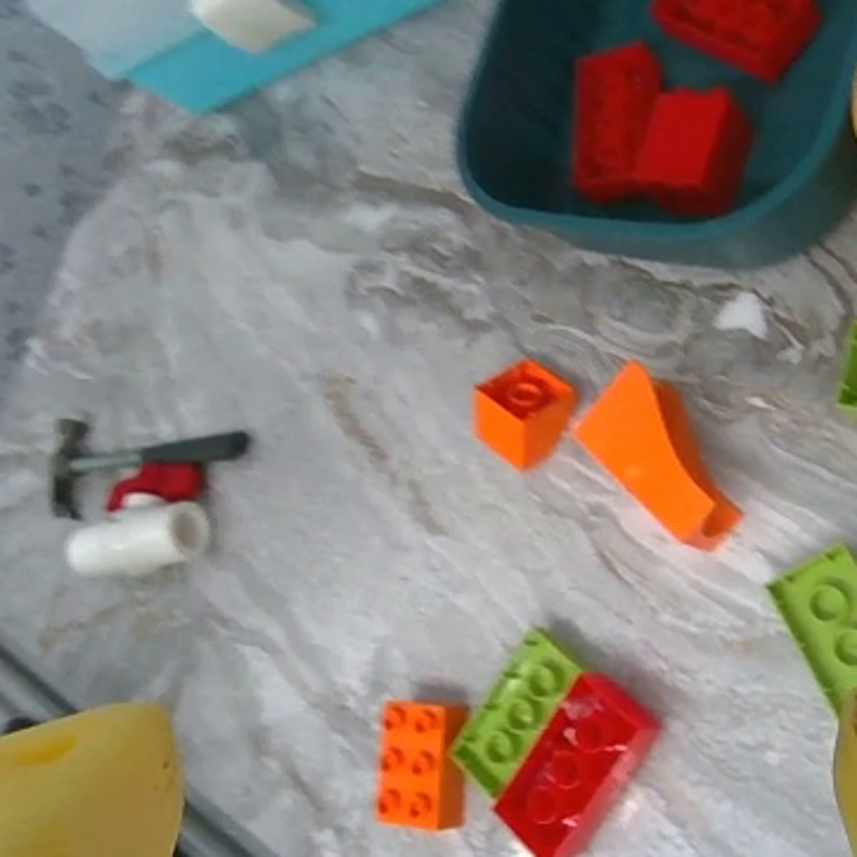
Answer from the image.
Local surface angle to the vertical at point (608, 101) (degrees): 89
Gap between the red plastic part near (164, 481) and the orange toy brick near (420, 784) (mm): 190
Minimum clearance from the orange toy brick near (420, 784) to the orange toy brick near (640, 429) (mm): 119
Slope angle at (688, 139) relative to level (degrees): 1
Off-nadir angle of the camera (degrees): 40
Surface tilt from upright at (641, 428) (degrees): 89
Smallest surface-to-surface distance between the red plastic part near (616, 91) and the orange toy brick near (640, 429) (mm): 80
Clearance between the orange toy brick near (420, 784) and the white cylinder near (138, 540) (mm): 162
